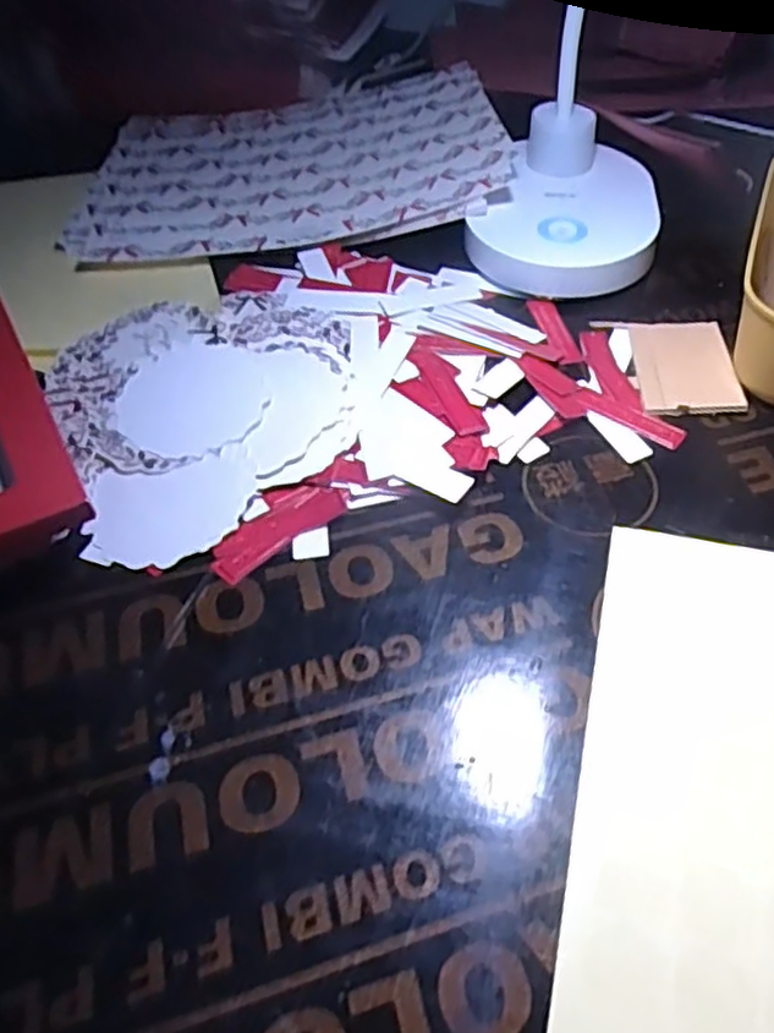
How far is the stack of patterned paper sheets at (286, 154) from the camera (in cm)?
52.8
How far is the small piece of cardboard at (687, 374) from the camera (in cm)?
42.3
